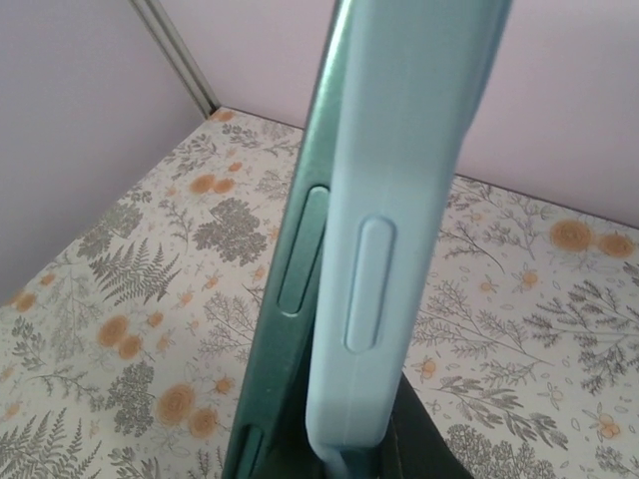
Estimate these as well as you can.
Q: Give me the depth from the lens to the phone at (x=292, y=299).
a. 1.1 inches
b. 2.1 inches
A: b
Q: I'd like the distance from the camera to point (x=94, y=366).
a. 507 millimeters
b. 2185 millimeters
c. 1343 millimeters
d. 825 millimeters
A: a
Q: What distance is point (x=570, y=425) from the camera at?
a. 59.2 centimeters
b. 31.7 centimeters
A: b
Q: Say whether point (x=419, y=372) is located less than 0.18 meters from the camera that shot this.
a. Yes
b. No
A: b
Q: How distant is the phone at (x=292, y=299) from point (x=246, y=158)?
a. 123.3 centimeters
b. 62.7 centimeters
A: b
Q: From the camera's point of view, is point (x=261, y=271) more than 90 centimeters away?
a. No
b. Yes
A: a
